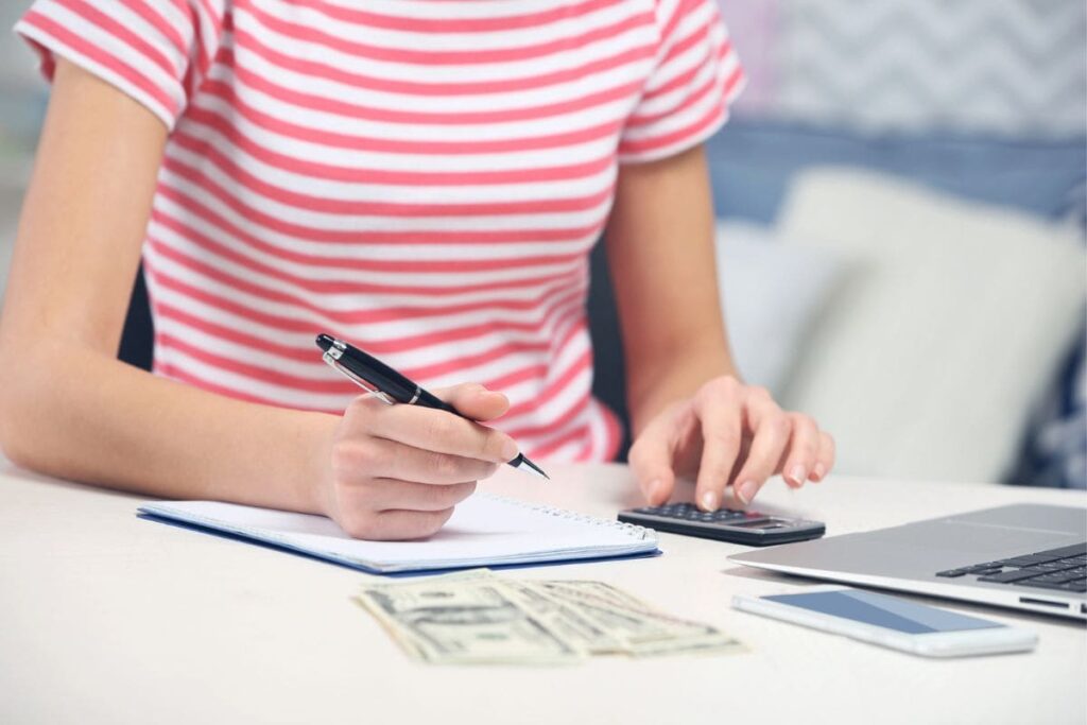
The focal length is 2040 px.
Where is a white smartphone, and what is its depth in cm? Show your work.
Position in the image: (890, 622)
Opposite edges: (732, 598), (1035, 643)
Span in the image = √((1035 − 732)² + (643 − 598)²) = 306 px
Real span ≈ 11.8 cm
Depth = focal length × real span / span in the image = 2040 × 11.8 / 306 = 78.7 cm
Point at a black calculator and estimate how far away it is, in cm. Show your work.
Position in the image: (725, 525)
Opposite edges: (619, 514), (825, 532)
Span in the image = √((825 − 619)² + (532 − 514)²) = 207 px
Real span ≈ 10.0 cm
Depth = focal length × real span / span in the image = 2040 × 10.0 / 207 = 98.6 cm
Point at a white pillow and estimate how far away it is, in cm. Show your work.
Position in the image: (770, 297)
Opposite edges: (768, 227), (774, 393)
Span in the image = √((774 − 768)² + (393 − 227)²) = 166 px
Real span ≈ 15.1 cm
Depth = focal length × real span / span in the image = 2040 × 15.1 / 166 = 185.6 cm
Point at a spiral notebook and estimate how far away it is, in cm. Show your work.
Position in the image: (440, 550)
Opposite edges: (139, 511), (657, 550)
Span in the image = √((657 − 139)² + (550 − 511)²) = 519 px
Real span ≈ 23.3 cm
Depth = focal length × real span / span in the image = 2040 × 23.3 / 519 = 91.6 cm
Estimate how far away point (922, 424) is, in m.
1.793
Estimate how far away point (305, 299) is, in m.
1.275
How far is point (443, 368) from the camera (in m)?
1.331
